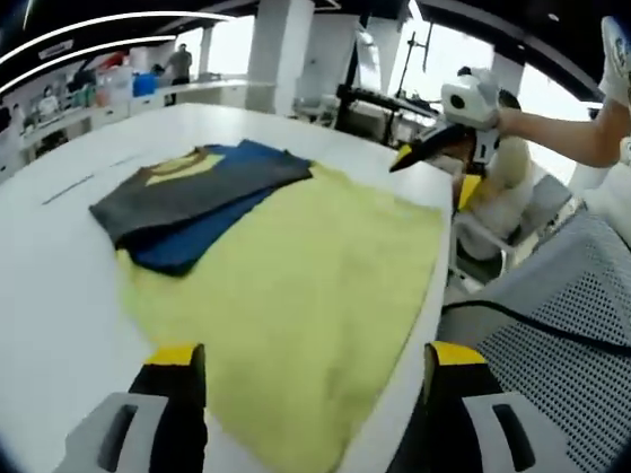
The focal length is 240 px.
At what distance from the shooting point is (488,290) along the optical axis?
0.165 m

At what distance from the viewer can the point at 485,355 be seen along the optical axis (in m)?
0.122

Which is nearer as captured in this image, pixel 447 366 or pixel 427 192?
pixel 447 366

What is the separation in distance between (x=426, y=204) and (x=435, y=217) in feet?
0.123

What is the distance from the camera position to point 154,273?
16.5 cm

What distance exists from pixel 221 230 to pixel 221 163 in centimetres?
17.9

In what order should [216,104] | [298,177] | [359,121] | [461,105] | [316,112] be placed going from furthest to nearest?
[316,112] → [216,104] → [359,121] → [298,177] → [461,105]

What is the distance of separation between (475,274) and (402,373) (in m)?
0.987

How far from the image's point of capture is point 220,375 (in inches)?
4.69

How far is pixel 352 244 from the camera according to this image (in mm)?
243

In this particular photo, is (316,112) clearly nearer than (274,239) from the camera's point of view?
No

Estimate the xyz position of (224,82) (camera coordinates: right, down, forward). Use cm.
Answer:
(-123.7, -211.3, 261.9)

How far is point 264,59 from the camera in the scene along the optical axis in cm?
339.2

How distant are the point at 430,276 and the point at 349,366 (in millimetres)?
137

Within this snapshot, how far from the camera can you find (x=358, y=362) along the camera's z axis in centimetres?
14.2

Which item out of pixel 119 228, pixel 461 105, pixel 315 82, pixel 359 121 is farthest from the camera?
pixel 315 82

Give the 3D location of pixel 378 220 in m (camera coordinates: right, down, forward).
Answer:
(0.078, -0.020, 0.290)

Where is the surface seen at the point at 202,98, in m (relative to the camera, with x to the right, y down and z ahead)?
(-1.481, -1.839, 2.541)

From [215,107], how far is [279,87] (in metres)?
3.466

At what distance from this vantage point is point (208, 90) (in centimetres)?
244.8

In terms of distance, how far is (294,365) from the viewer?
13.5cm

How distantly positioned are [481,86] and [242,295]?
14.17 inches

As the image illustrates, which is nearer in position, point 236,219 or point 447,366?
point 447,366
